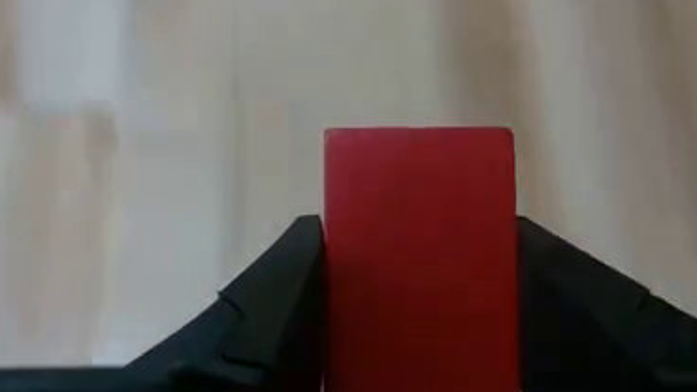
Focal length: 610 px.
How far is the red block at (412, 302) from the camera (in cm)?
9.1
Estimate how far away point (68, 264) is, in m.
0.21
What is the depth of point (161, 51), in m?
0.25
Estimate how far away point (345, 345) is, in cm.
9.1
